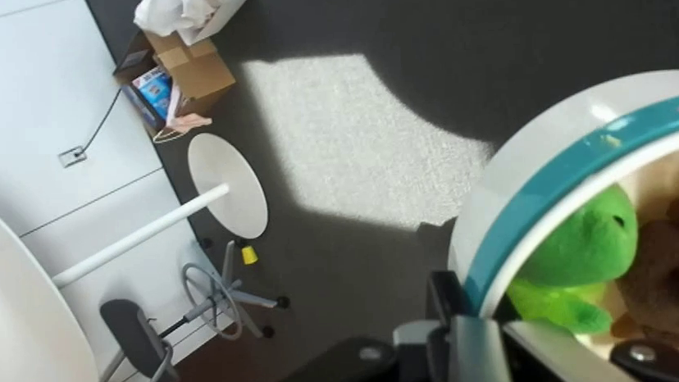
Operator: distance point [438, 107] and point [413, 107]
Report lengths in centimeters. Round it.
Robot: Around 11 centimeters
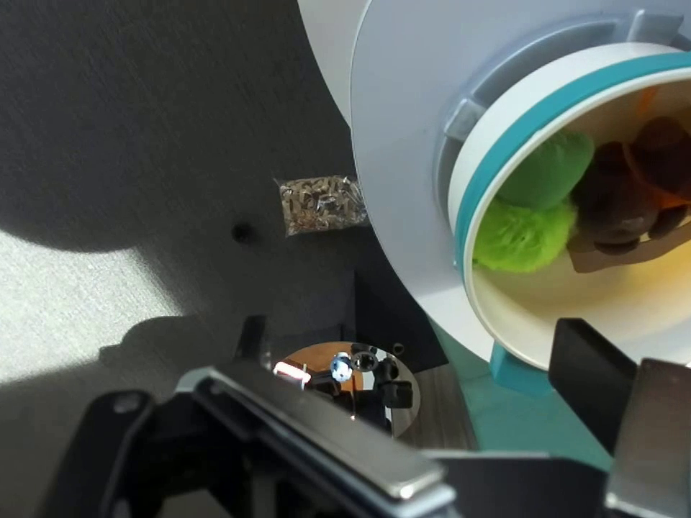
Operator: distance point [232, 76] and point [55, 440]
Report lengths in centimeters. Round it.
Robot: Around 187 centimeters
